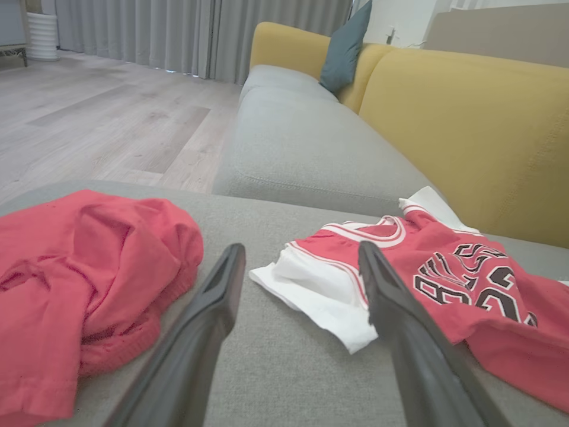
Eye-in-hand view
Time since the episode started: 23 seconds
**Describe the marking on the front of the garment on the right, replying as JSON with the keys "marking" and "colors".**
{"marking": "bold printed lettering or numbers", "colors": ["black", "white"]}

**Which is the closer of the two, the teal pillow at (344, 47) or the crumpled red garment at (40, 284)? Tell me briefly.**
Closer: the crumpled red garment

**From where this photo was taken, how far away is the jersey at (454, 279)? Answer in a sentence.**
The jersey at (454, 279) sits about 31.6cm away.

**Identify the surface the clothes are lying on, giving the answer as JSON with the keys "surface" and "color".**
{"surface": "upholstered sofa seat", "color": "grey"}

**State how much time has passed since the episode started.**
23 seconds

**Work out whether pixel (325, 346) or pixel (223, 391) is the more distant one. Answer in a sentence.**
Pixel (325, 346) is deeper.

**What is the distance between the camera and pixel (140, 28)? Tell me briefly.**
Roughly 314.4cm.

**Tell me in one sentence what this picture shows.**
Two gripper fingers reach over an upholstered seat with a crumpled red garment on the left and a red and white printed jersey on the right, with a yellow-backed sofa and a wood-look floor behind.

